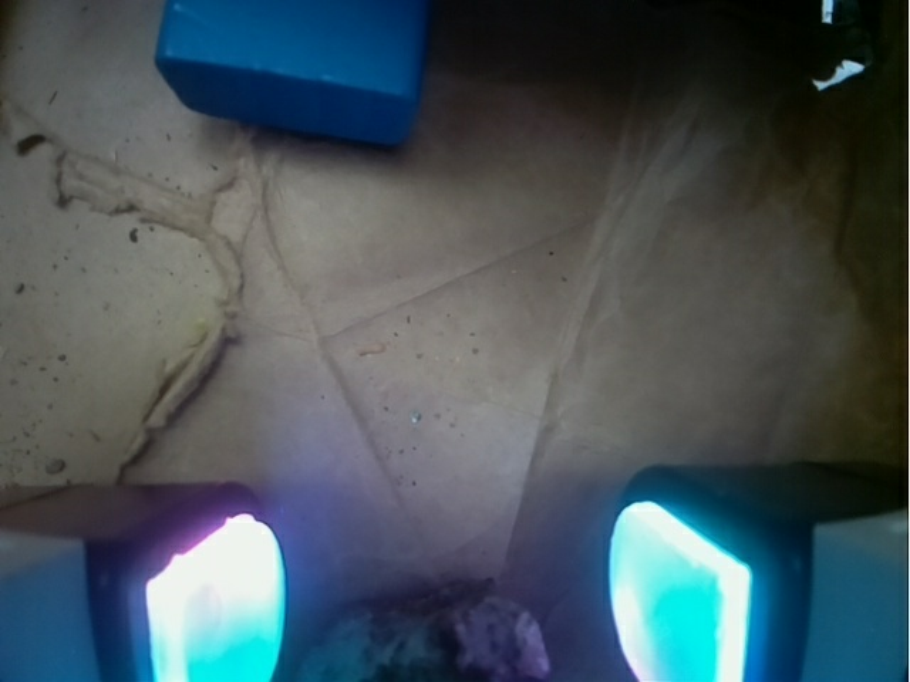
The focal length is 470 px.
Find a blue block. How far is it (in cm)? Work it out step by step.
Position in the image: (323, 67)
Edges: (161, 72), (421, 72)
Span in the image = 421 - 161 = 260 px
Real span ≈ 2.9 cm
Depth = focal length · real span / span in the image = 470 · 2.9 / 260 = 5.2 cm
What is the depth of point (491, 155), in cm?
7.6
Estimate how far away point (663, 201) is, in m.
0.081
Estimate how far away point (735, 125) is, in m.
0.081
